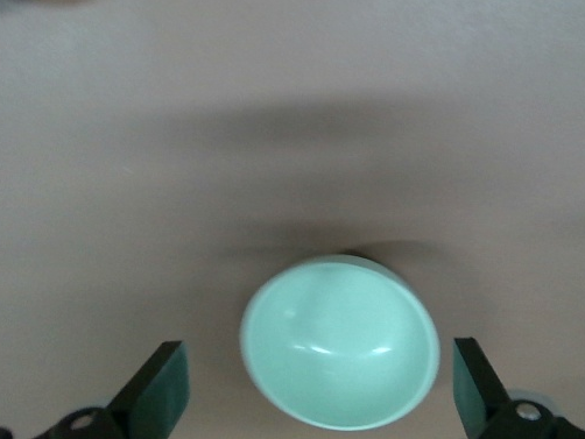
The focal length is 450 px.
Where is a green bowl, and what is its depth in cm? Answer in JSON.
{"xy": [339, 341], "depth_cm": 35.8}
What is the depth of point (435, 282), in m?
0.340
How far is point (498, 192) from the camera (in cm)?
31.6
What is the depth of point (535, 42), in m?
0.286
